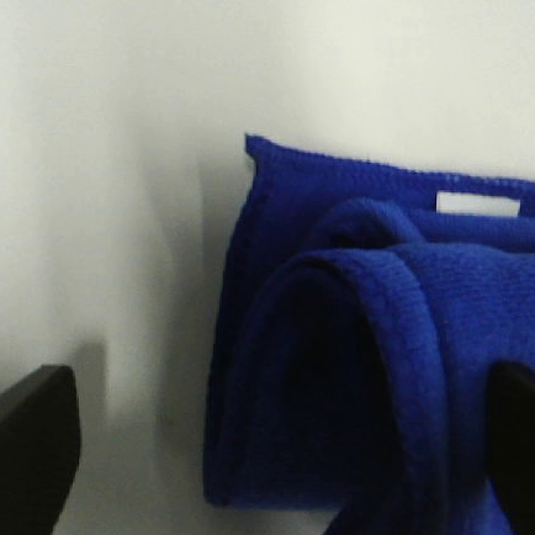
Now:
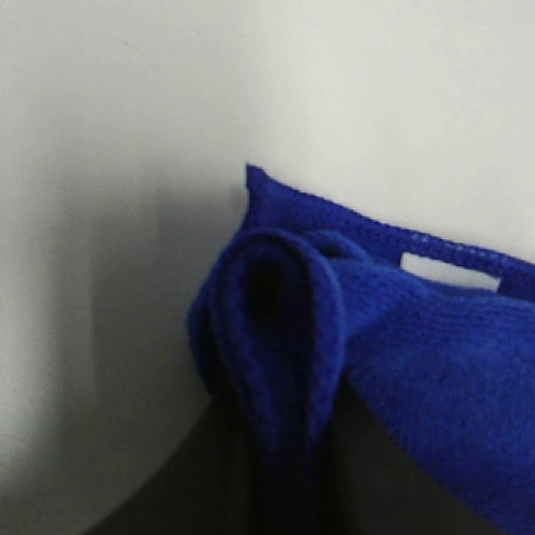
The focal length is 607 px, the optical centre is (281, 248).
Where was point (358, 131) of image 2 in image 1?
[395, 3]
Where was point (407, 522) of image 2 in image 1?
on the gripper
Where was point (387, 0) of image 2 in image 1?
out of view
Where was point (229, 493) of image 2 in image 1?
on the gripper
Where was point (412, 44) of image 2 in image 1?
out of view
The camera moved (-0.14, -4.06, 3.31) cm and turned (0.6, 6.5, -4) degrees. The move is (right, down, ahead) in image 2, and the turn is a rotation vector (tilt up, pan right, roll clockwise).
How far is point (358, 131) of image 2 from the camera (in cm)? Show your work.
In image 1: (395, 3)
Lens distortion: small
Without the rotation = (395, 3) rotated by (-0.6, -6.5, 4) degrees = (341, 20)
Disparity in y = 20 - 131 = -111 px
Pixels from centre = 20 - 248 = -228 px
Depth = (focal length * move down - pixels from centre * move ahead) / disparity = (607 * (-4.06) - (-228) * 3.31) / (-111) = (-2464.42 - (-754.68)) / (-111) = -1709.74 / (-111) = 15.4 cm
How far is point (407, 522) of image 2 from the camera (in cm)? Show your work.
In image 1: it moves with the camera, so can't triangulate
Depth by eye ~ 6.8 cm
